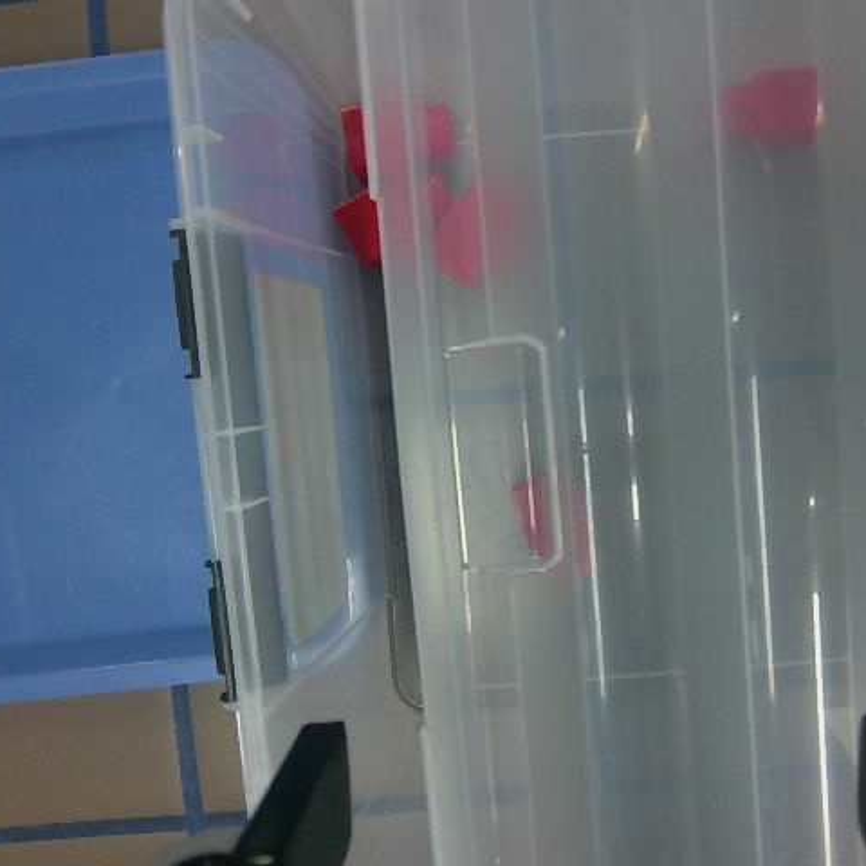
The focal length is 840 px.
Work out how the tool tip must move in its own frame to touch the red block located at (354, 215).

10.6 centimeters left, then 13.9 centimeters up, then 28.3 centimeters forward

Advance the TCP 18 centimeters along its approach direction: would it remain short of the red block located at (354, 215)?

yes

